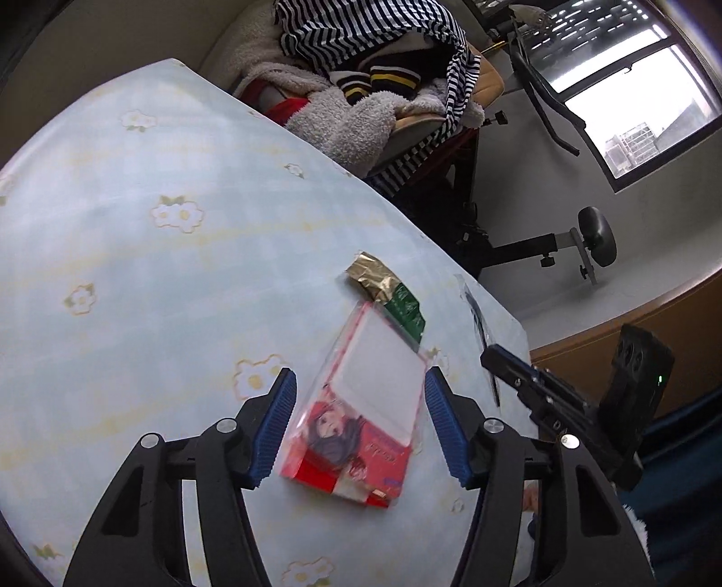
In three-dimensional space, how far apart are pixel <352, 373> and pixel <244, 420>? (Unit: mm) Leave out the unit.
125
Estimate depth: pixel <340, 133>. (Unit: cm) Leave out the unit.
40.5
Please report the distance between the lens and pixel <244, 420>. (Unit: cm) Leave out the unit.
8.1
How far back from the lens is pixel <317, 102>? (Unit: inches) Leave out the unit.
16.8
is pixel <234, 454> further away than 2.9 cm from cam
yes
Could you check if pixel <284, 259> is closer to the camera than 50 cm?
yes
